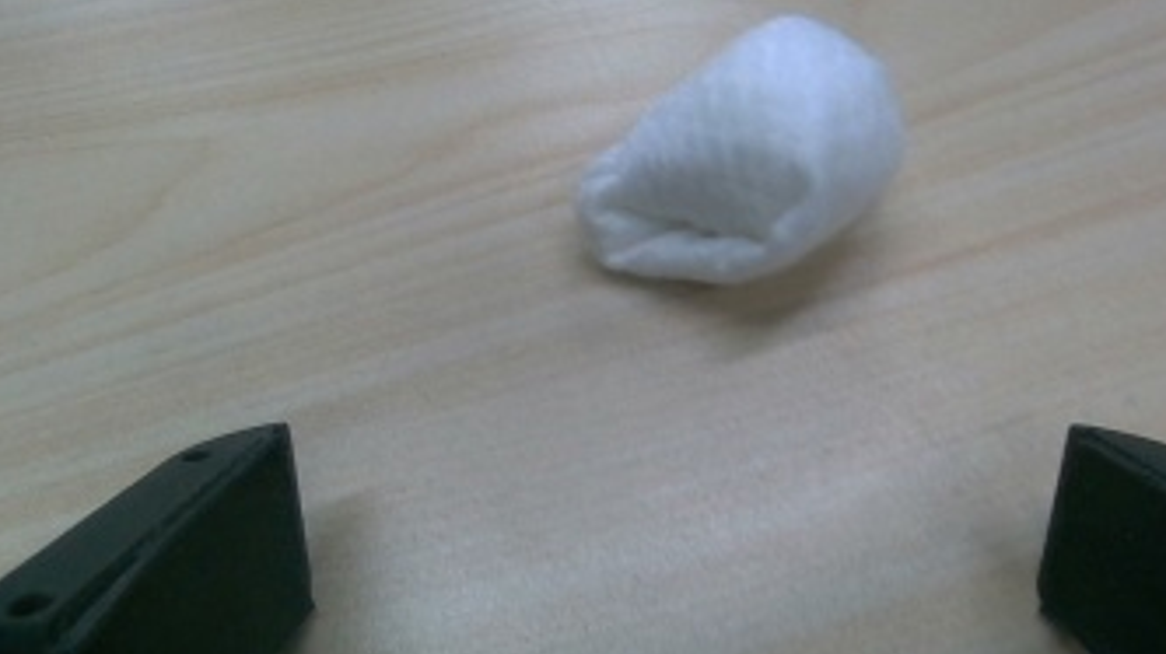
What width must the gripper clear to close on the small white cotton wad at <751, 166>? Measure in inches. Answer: Best guess: 1.1 inches.
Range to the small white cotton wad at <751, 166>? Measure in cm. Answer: I'd estimate 9.8 centimeters.
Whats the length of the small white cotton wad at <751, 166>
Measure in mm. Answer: That's around 45 millimeters.
